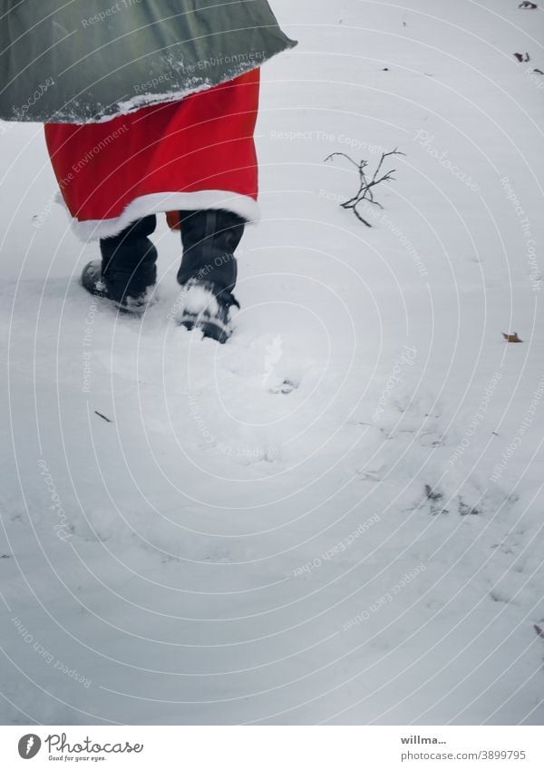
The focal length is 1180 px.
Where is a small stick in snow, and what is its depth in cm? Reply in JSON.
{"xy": [366, 182], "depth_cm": 379.3}
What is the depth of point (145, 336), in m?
3.10
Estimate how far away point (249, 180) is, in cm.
310.4
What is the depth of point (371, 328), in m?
3.13
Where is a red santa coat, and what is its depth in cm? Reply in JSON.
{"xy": [161, 160], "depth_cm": 303.4}
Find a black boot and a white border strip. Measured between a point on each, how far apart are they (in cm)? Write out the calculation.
Black boot: at (209, 270), depth ≈ 312.3 cm
White border strip: at (163, 206), depth ≈ 305.6 cm
Offset in the image plane ≈ 19.8 cm
Depth offset = 312.3 - 305.6 = 6.7 cm
Distance = √(offset in the image plane² + depth offset²) = √(19.8² + 6.7²) = 20.9 cm
